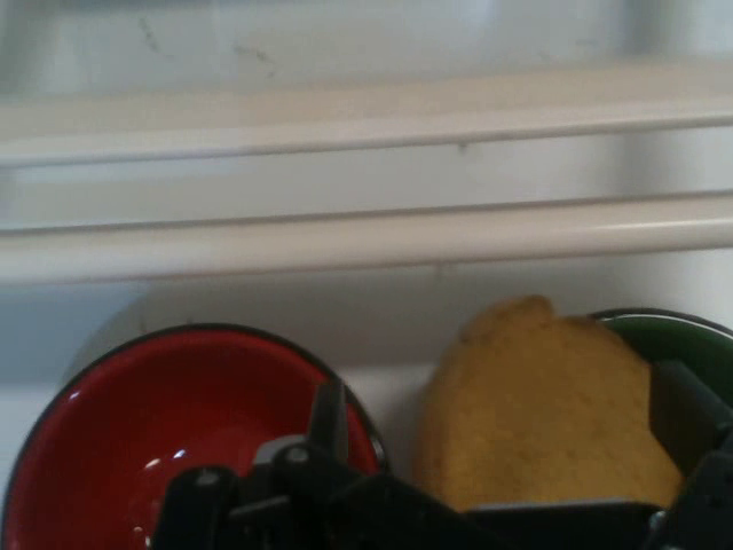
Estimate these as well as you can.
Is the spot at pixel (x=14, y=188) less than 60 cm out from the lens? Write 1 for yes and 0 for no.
1
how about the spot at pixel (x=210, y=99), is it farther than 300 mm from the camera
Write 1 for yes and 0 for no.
0
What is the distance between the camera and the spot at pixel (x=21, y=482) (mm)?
278 mm
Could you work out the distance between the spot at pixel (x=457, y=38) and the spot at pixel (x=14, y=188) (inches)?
10.0 in
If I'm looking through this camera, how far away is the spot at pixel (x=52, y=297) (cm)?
35.6 cm
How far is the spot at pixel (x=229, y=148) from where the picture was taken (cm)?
21.5 cm
